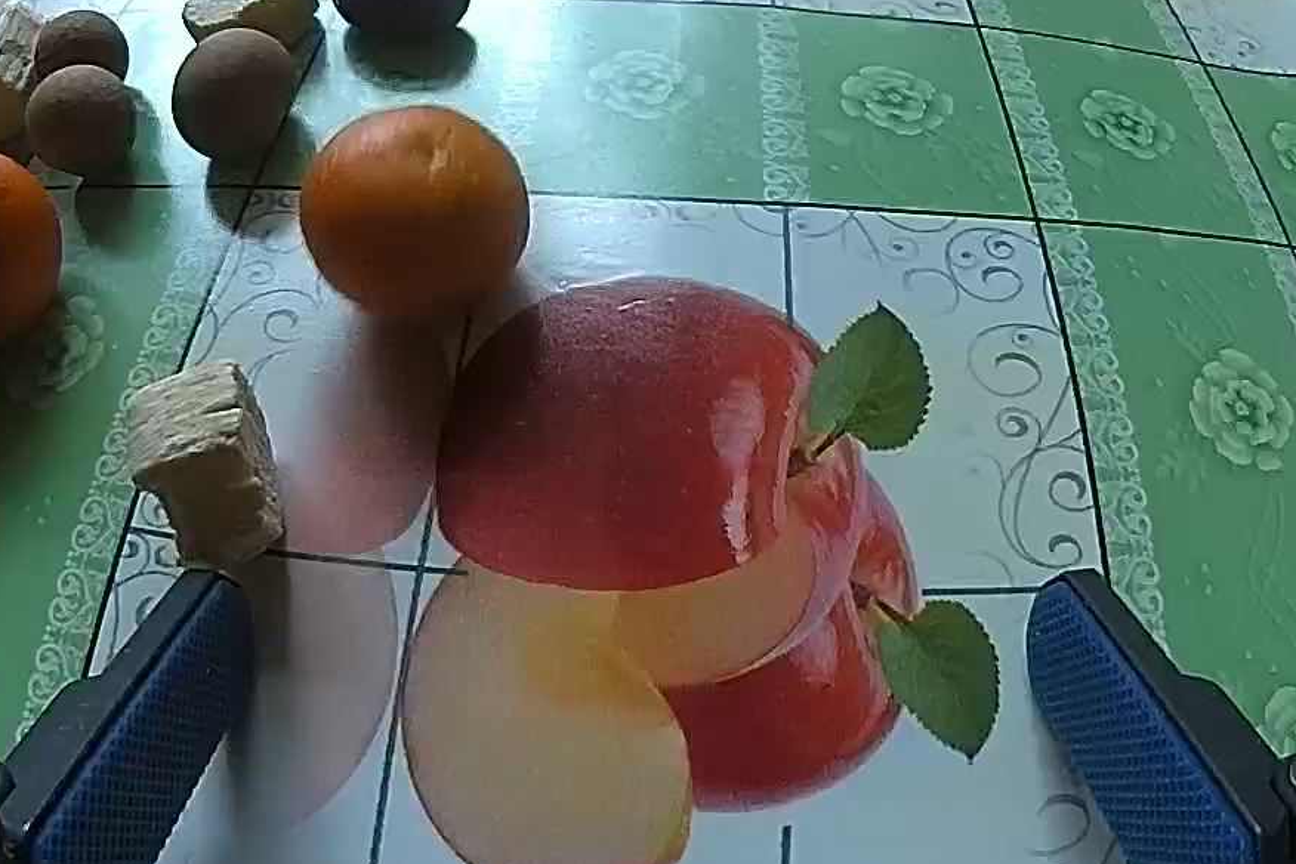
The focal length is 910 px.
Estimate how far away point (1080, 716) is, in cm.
9.2
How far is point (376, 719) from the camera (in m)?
0.106
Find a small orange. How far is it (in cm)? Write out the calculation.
Position in the image: (412, 204)
Edges: (304, 234), (524, 190)
Apparent span = √((524 - 304)² + (234 - 190)²) = 224 px
Actual span ≈ 3.3 cm
Distance from the camera = focal length × actual span / apparent span = 910 × 3.3 / 224 = 13.4 cm
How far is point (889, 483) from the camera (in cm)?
12.5
